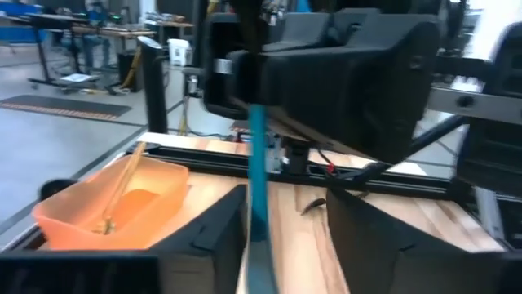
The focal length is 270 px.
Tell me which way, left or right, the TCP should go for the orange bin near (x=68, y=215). Should be left.
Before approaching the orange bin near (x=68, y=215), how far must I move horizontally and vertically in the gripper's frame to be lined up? Go 285 mm left and 157 mm down.
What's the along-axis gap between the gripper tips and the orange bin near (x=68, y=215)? 216 mm.
